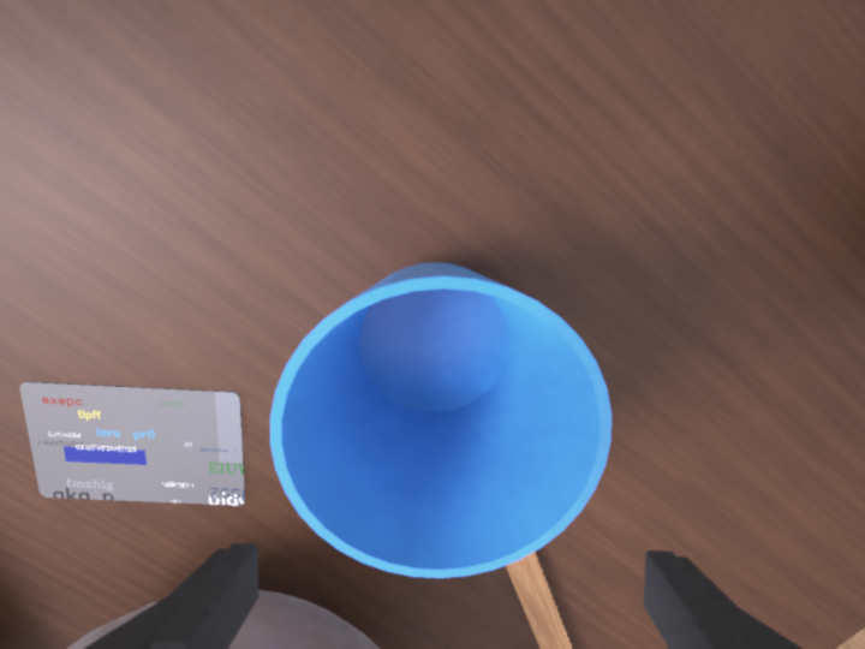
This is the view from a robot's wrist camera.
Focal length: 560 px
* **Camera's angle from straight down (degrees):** 19
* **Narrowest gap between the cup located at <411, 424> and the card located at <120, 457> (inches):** 1.9
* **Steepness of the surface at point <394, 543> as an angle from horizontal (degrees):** 79
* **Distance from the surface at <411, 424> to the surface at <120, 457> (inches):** 4.9
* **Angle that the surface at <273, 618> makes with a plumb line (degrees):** 21
